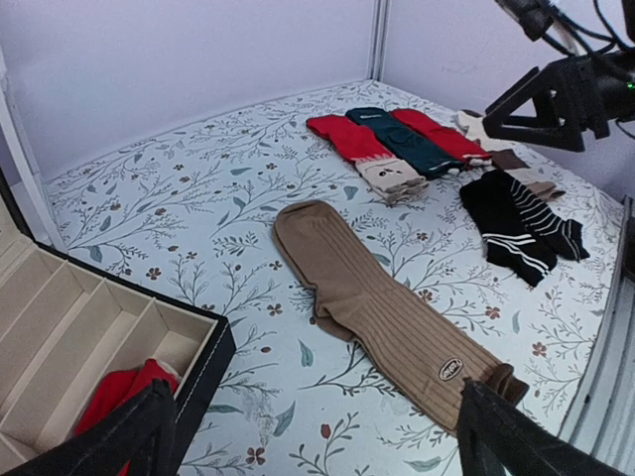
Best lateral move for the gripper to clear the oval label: left.
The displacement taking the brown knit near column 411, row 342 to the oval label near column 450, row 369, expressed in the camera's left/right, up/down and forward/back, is 30 millimetres right, 19 millimetres down and 21 millimetres back.
